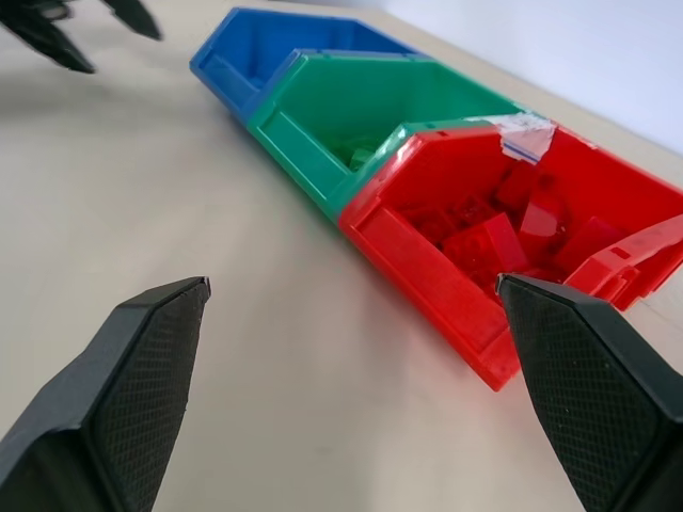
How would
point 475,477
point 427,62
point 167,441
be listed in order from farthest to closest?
1. point 427,62
2. point 475,477
3. point 167,441

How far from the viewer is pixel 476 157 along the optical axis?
0.834 ft

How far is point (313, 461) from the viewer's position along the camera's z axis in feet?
0.506

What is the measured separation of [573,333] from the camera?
7.2 centimetres

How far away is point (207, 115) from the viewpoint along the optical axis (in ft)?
1.150

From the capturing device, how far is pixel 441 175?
0.797 ft

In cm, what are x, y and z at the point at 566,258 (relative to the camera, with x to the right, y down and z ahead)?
(12.6, 0.2, 22.9)

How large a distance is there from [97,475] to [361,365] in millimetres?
142

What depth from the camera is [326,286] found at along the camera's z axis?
22.4 centimetres

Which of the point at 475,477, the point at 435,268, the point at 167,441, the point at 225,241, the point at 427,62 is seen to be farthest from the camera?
the point at 427,62

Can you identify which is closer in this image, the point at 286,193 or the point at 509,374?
the point at 509,374

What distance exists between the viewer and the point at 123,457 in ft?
0.198

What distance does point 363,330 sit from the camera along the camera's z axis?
0.206 metres

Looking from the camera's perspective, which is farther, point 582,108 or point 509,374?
point 582,108

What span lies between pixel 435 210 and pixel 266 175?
0.401ft

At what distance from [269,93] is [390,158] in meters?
0.116

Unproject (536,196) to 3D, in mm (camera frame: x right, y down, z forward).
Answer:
(126, -37, 266)

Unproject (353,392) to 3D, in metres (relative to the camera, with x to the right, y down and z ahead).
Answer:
(0.008, 0.058, 0.180)

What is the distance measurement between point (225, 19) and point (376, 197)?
239 millimetres

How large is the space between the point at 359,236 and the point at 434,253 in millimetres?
43

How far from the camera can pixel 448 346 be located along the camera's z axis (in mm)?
208

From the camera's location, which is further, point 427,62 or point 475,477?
point 427,62
